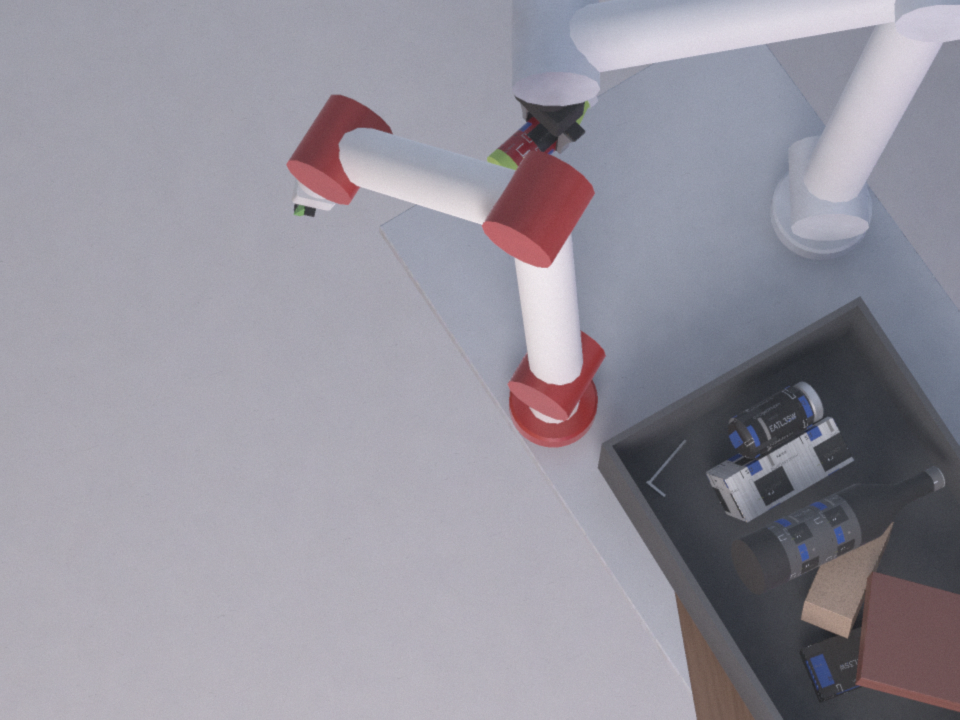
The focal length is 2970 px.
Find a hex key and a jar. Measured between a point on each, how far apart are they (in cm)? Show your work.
Hex key: at (662, 468), depth ≈ 396.6 cm
Jar: at (775, 420), depth ≈ 384.8 cm
Offset across the image ≈ 15.4 cm
Depth offset = 396.6 - 384.8 = 11.8 cm
Straight-line distance = sqrt(offset across the image^2 + depth offset^2) = sqrt(15.4^2 + 11.8^2) = 19.4 cm
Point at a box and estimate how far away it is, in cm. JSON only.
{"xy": [843, 587], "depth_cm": 383.7}
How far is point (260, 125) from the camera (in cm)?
501.2
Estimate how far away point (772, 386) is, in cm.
400.8
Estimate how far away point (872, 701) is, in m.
3.879
